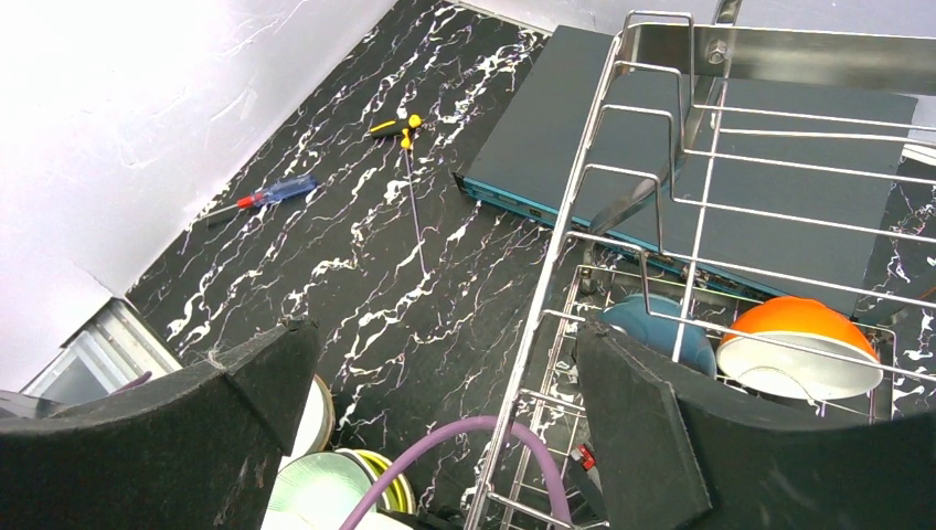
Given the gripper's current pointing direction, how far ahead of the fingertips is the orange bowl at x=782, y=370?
The orange bowl at x=782, y=370: 12.9 cm.
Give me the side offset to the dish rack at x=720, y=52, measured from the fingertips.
About 13.0 cm right, I think.
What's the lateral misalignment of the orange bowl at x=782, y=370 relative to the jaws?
Maybe 30.5 cm right.
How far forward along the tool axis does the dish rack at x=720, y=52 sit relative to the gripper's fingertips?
14.1 cm along the approach axis.
